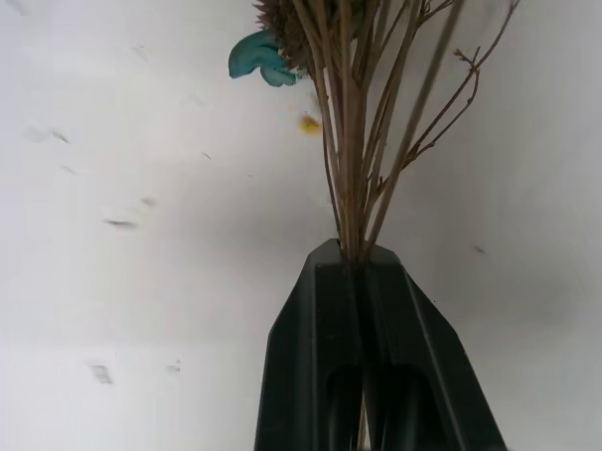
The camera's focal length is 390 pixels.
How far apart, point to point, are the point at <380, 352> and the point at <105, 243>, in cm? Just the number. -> 10.0
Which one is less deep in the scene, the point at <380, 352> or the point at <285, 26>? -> point at <380, 352>
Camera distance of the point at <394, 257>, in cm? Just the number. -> 8.2
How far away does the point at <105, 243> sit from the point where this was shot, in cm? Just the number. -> 12.7
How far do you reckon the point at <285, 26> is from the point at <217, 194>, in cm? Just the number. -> 5.4
